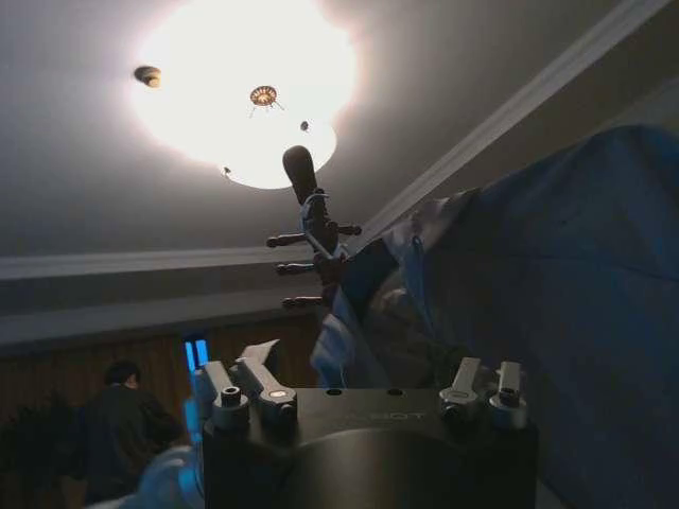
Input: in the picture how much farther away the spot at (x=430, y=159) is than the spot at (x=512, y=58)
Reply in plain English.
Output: Compared with the spot at (x=512, y=58), the spot at (x=430, y=159) is farther from the lens by 2.9 feet.
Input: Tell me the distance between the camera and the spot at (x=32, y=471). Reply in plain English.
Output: The camera is separated from the spot at (x=32, y=471) by 11.8 feet.
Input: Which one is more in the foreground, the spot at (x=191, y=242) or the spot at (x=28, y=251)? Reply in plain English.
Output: Between the spot at (x=191, y=242) and the spot at (x=28, y=251), the one that comes first in depth is the spot at (x=28, y=251).
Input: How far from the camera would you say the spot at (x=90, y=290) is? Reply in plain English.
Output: The camera sees the spot at (x=90, y=290) at a depth of 11.6 feet.
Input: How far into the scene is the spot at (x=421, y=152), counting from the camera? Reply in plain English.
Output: The range from the camera to the spot at (x=421, y=152) is 10.3 feet.
